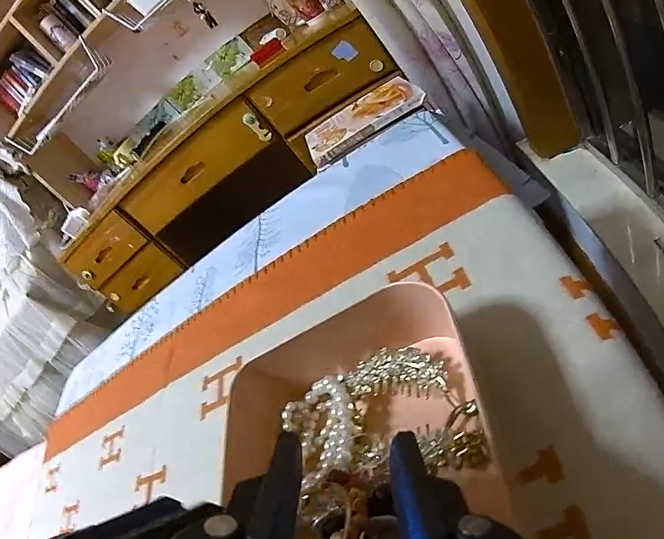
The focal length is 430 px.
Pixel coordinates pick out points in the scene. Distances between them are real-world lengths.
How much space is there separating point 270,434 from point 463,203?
197mm

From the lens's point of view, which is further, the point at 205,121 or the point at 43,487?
the point at 205,121

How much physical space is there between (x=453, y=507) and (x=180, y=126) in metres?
1.301

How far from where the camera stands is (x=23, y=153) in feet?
3.957

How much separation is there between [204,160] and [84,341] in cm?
80.0

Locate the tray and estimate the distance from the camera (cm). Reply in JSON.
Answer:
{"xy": [274, 397], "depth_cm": 23.6}

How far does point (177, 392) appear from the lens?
0.351m

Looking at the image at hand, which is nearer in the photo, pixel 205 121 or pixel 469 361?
pixel 469 361

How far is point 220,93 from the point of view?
112.3 centimetres

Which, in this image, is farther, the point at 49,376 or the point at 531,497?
the point at 49,376

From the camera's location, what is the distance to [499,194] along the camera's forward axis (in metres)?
0.270

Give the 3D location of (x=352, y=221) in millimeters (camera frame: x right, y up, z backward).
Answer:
(17, 40, -355)

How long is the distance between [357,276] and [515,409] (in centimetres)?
15.6

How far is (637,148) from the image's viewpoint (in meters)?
0.577

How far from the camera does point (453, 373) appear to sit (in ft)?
0.642

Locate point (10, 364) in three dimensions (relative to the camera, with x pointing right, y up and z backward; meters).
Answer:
(-1.347, -0.339, -1.385)

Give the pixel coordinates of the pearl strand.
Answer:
(337, 418)

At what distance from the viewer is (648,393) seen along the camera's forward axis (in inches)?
5.29

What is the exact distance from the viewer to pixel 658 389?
0.444ft
